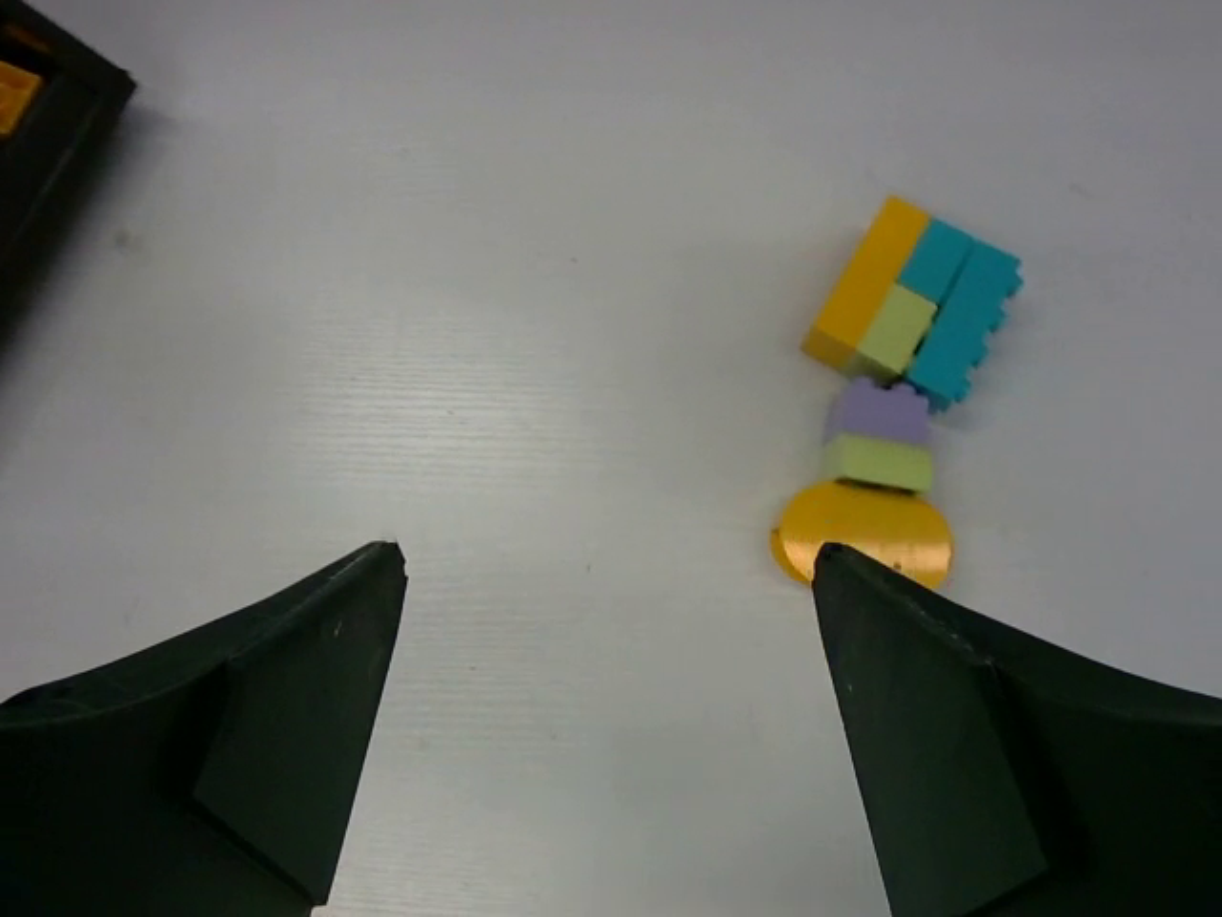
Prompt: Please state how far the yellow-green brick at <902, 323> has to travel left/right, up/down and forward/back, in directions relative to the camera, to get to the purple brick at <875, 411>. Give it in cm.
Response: 1.2 cm to the left, 3.4 cm down and 0.5 cm back

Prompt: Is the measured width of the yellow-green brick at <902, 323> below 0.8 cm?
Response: no

